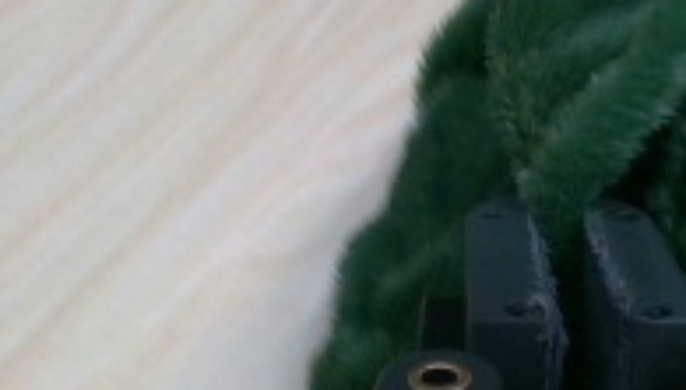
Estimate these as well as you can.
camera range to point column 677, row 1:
3.5 inches
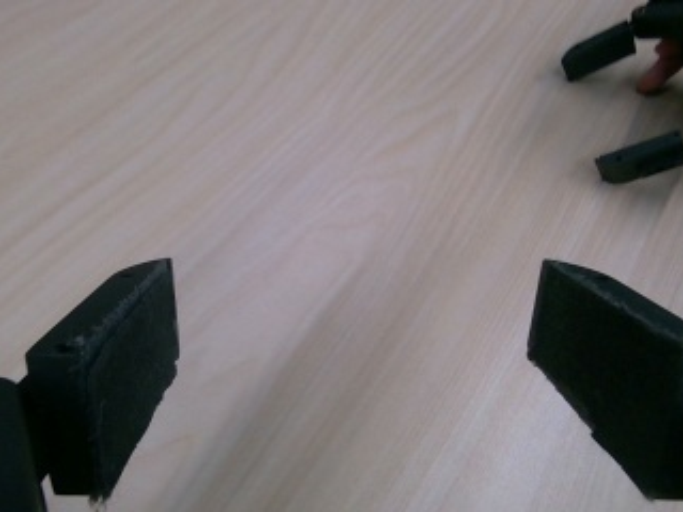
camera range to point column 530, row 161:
11.3 inches
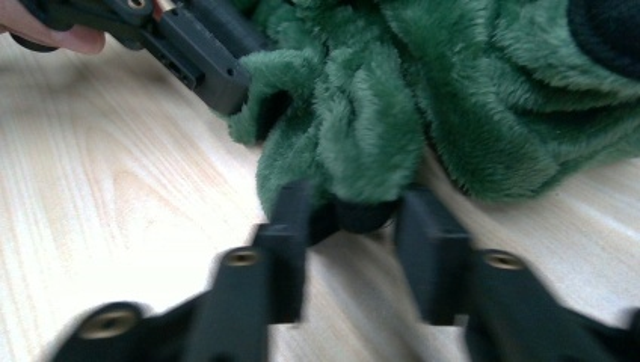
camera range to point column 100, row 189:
6.0 inches
